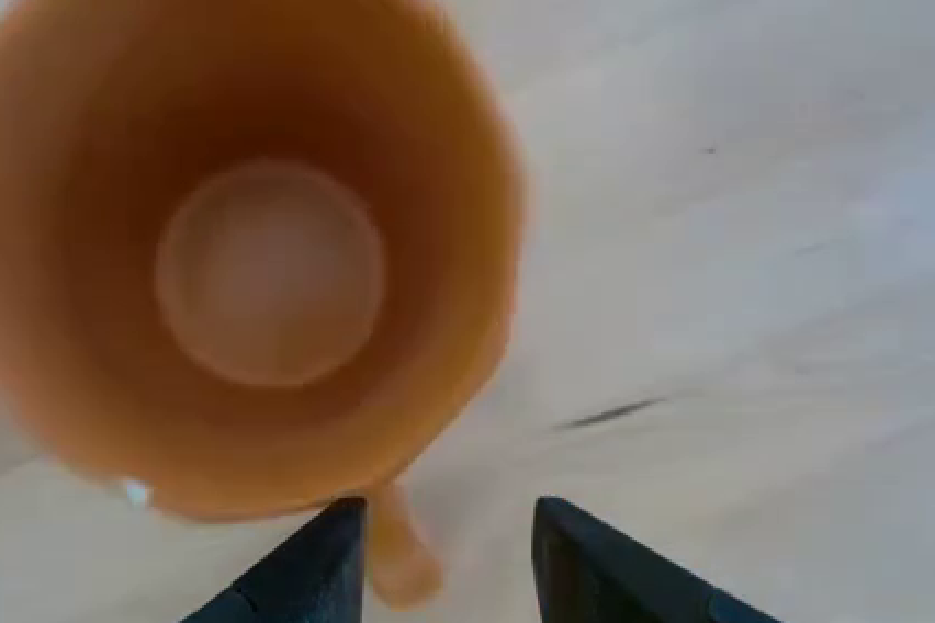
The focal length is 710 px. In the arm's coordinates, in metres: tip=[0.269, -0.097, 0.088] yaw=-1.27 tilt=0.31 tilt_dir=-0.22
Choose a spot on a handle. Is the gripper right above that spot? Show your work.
Handle: pixel (400, 560)
Where the gripper would land: (362, 438)
Error right in the image ≈ 0.012 m
Error up in the image ≈ -0.037 m
Image right, in the arm's axes = (cos(yaw), sin(yaw)) = (cos(-1.27), sin(-1.27)) = (0.296, -0.955)
Image up, in the arm's axes = (-sin(yaw), cos(yaw)) = (0.955, 0.296)
Move = error right × image right + error up × image up = 0.012 × (0.296, -0.955) + (-0.037) × (0.955, 0.296) = (-0.032, -0.022) m
New position = tip + move = (0.269, -0.097) + (-0.032, -0.022) = (0.237, -0.119) m
Length of the move = √((-0.032)² + (-0.022)²) = 0.039 m
Lined up (within 0.02 m)? 0.039 ≥ 0.02, so no
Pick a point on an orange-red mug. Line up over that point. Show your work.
Orange-red mug: pixel (224, 231)
Where the gripper would land: (362, 438)
Error right in the image ≈ -0.038 m
Error up in the image ≈ 0.058 m
Image right, in the arm's axes = (cos(yaw), sin(yaw)) = (cos(-1.27), sin(-1.27)) = (0.296, -0.955)
Image up, in the arm's axes = (-sin(yaw), cos(yaw)) = (0.955, 0.296)
Move = error right × image right + error up × image up = -0.038 × (0.296, -0.955) + 0.058 × (0.955, 0.296) = (0.044, 0.053) m
New position = tip + move = (0.269, -0.097) + (0.044, 0.053) = (0.313, -0.044) m
Length of the move = √(0.044² + 0.053²) = 0.069 m
Already lined up (within 0.02 m)? 0.069 ≥ 0.02, so no
